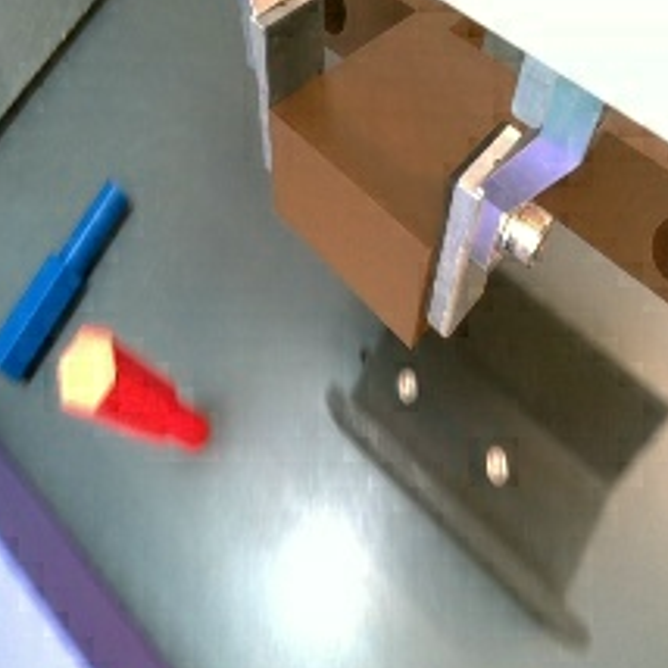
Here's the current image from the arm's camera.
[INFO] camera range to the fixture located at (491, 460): 233 millimeters
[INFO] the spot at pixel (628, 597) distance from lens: 224 millimeters
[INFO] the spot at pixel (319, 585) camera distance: 240 millimeters
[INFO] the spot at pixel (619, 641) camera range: 220 millimeters
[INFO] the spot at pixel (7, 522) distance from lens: 222 millimeters
